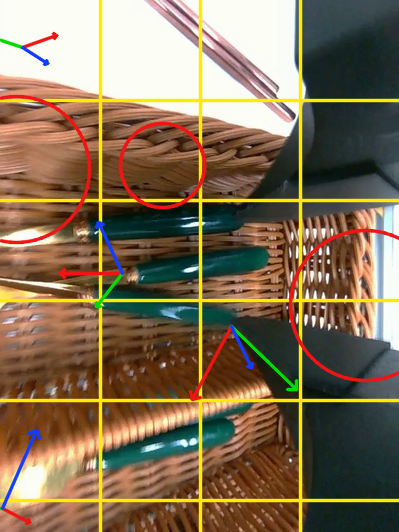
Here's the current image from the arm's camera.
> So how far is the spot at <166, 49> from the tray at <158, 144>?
9.7 cm
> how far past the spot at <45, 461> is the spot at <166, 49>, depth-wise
7.6 cm
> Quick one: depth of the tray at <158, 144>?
10.6 cm
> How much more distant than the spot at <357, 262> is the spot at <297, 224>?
2.9 cm
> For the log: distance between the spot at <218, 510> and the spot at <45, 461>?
12.2 cm
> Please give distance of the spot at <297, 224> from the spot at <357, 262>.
4.4 cm
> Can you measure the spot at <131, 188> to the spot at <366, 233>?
12.5 cm
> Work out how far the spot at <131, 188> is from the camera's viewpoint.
15.2 cm
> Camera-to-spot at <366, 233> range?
17.3 cm
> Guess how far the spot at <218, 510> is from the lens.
17.2 cm
